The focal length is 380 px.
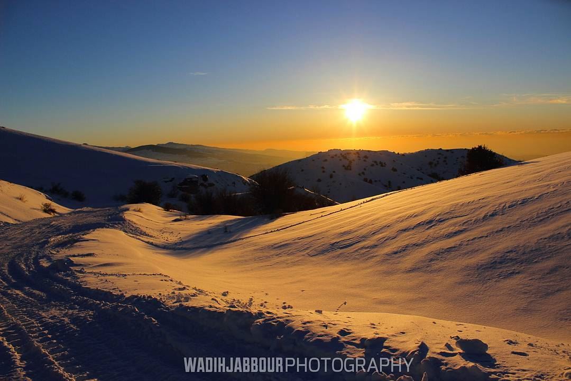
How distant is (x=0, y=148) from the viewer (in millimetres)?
41344

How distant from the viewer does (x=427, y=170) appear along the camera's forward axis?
162 ft

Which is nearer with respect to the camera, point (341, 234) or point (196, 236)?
point (341, 234)

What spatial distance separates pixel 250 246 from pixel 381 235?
13.2ft

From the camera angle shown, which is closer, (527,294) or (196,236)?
(527,294)

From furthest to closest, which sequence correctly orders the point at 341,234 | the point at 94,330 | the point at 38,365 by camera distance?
the point at 341,234
the point at 94,330
the point at 38,365

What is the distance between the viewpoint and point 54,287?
18.4ft

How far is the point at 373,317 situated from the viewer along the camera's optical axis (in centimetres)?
402

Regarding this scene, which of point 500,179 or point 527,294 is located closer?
point 527,294

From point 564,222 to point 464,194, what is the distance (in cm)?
330

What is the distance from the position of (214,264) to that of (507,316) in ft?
20.8

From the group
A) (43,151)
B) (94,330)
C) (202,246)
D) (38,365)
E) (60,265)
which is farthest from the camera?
(43,151)

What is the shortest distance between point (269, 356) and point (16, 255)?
7848mm

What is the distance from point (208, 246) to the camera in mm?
11375

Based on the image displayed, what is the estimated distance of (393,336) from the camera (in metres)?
3.30

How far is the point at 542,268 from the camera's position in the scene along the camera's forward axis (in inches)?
171

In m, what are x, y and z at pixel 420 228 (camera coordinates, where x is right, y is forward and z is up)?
(2.51, 7.01, -0.70)

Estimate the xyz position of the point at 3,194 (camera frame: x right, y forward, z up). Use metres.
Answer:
(-14.00, 18.70, -0.20)

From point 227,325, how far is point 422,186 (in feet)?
40.7

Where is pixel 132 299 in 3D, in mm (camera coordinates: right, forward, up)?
(-1875, 4625, -1342)

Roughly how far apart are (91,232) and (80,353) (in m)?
8.63

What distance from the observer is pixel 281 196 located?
62.3 feet

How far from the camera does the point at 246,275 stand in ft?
23.9
